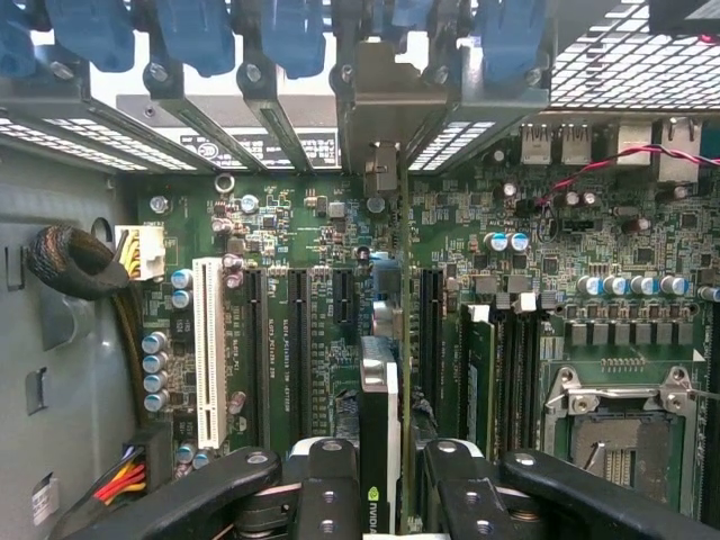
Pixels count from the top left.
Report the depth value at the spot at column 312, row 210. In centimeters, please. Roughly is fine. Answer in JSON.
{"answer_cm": 21}
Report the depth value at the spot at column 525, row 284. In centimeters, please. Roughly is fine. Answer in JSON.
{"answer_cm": 21}
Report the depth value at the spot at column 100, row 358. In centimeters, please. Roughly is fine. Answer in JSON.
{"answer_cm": 19}
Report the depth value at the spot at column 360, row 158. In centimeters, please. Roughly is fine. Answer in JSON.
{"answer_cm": 17}
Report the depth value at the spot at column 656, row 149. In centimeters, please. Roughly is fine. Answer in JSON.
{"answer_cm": 15}
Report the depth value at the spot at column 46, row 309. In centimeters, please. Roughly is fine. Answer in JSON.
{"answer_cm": 15}
